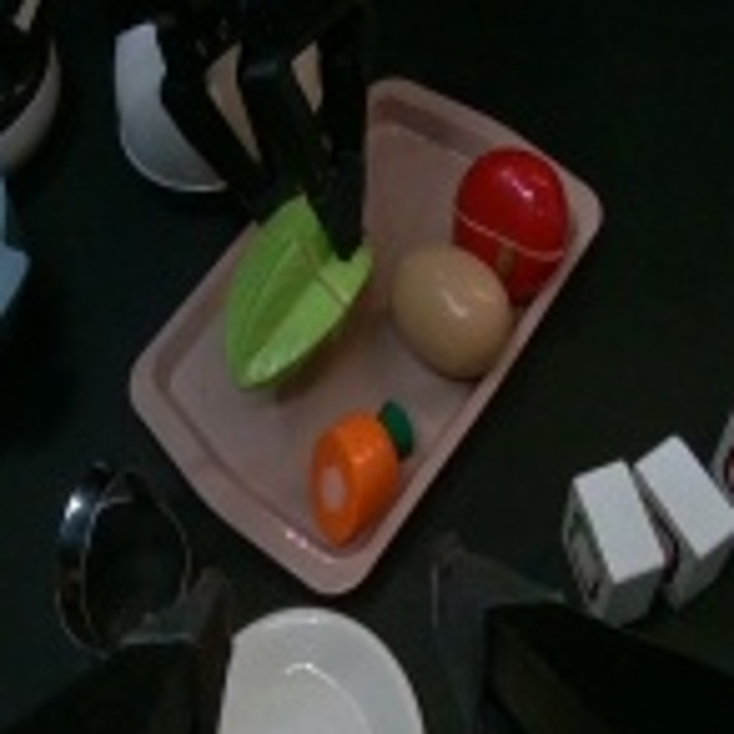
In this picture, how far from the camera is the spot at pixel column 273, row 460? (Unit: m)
0.342 m
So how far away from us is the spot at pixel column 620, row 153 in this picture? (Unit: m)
0.446 m
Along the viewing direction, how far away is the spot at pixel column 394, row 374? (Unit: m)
0.365 m
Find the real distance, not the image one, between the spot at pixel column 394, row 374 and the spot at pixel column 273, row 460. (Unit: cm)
6.4 cm
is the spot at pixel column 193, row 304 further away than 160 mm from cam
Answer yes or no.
yes
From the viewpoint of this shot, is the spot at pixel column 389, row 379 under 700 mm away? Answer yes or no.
yes
